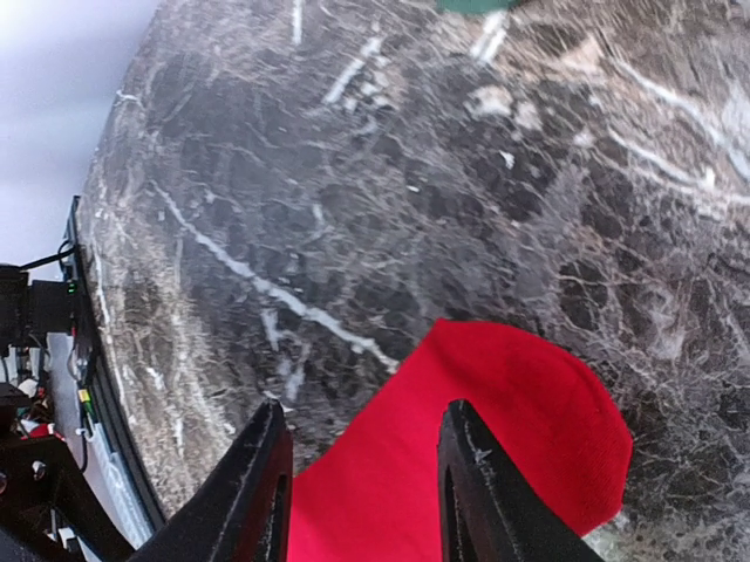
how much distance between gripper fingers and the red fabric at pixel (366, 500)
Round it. 7 cm
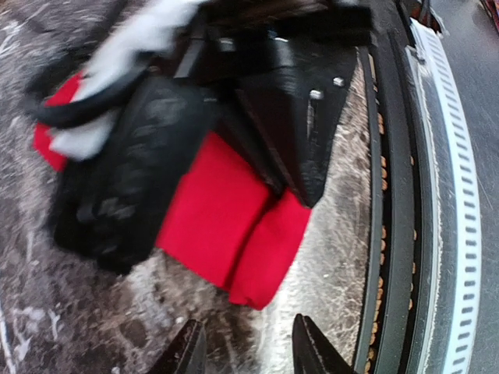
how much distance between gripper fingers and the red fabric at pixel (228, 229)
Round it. 6 cm
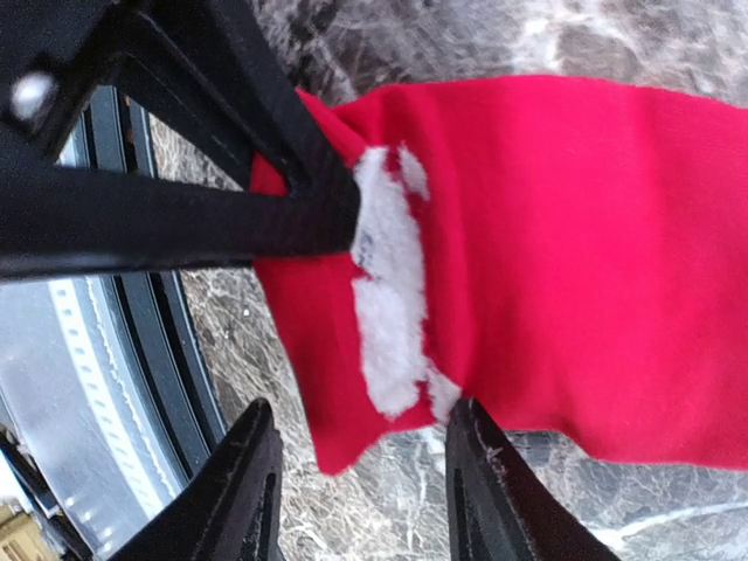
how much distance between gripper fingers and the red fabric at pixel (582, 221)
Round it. 6 cm
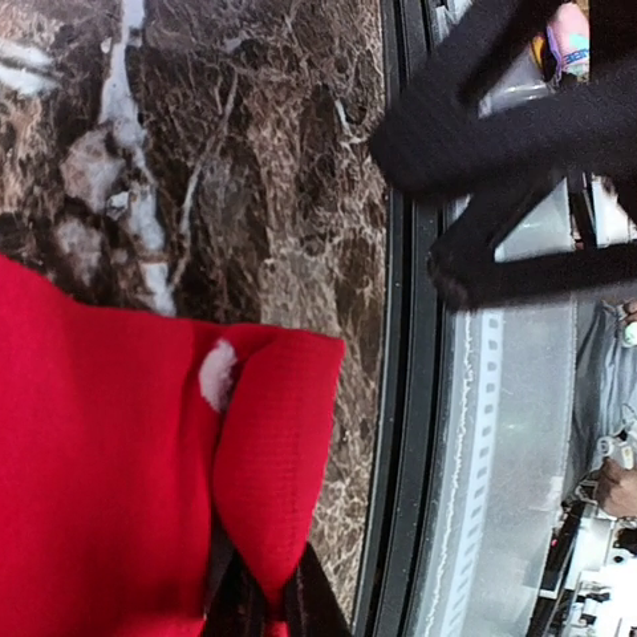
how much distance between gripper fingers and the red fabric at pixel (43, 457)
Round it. 6 cm
